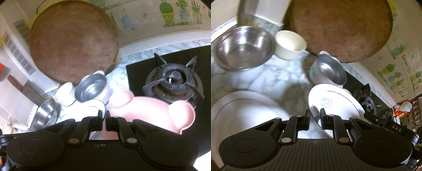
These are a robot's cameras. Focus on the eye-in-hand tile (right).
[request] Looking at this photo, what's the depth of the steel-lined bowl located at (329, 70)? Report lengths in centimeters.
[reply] The camera is 36 centimeters from the steel-lined bowl located at (329, 70).
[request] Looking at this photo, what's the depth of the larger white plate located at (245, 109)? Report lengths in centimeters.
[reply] The camera is 17 centimeters from the larger white plate located at (245, 109).
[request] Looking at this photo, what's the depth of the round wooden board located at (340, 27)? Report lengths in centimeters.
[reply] The camera is 29 centimeters from the round wooden board located at (340, 27).
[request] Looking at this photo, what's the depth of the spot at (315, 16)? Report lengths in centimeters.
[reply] The camera is 26 centimeters from the spot at (315, 16).
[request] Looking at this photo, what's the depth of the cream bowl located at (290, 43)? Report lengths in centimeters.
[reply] The camera is 34 centimeters from the cream bowl located at (290, 43).
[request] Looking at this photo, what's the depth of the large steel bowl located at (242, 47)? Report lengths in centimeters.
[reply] The camera is 23 centimeters from the large steel bowl located at (242, 47).
